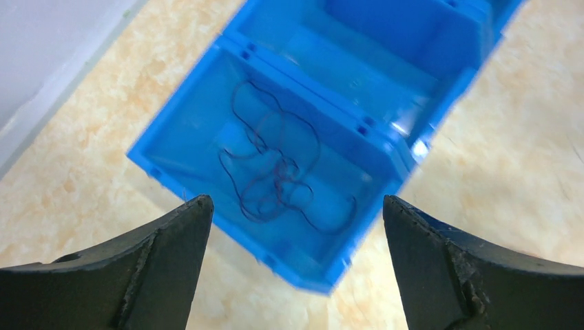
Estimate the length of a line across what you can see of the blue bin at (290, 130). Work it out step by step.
True span ≈ 24.3 cm
Edge pixels: (230, 21), (424, 155)
Apparent span = √((424 - 230)² + (155 - 21)²) = 236 px
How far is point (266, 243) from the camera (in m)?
0.296
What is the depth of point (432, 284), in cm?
9.4
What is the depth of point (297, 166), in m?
0.376
